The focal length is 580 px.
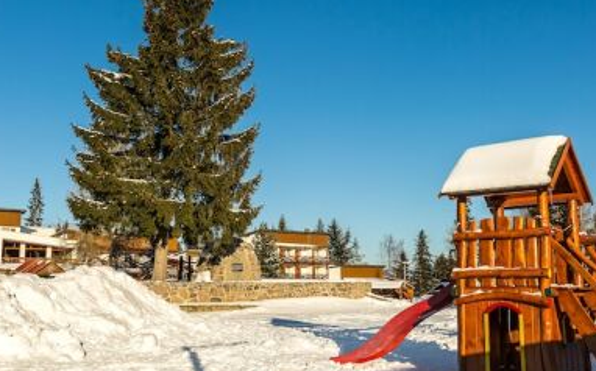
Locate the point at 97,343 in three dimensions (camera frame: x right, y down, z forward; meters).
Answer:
(-4.37, 3.47, 12.80)

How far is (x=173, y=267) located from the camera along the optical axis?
44.6m

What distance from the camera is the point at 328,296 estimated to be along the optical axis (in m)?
34.2

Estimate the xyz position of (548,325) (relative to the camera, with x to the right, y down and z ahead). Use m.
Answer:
(3.79, 2.11, 8.47)

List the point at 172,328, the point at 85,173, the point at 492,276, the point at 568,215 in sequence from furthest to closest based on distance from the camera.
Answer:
the point at 85,173 → the point at 172,328 → the point at 568,215 → the point at 492,276

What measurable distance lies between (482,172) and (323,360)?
5004mm

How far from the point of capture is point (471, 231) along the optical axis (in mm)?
9548

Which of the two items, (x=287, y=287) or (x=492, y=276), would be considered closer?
(x=492, y=276)

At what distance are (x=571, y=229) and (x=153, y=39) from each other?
912 inches

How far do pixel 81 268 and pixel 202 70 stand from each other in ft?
44.9

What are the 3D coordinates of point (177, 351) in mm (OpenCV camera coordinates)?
(-2564, 3546, 12373)

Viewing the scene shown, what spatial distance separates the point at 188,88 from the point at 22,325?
1799 cm

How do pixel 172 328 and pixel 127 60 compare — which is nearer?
pixel 172 328

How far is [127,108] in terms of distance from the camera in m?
27.6

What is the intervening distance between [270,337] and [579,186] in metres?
8.49

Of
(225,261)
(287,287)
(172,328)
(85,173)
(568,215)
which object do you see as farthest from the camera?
(225,261)

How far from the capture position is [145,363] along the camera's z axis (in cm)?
1046

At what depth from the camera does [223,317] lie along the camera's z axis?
76.8ft

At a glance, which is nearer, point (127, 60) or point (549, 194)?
point (549, 194)

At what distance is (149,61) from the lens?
2802 centimetres

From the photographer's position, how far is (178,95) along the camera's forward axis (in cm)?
2763

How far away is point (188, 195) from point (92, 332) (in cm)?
1352

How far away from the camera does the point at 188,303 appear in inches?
1051
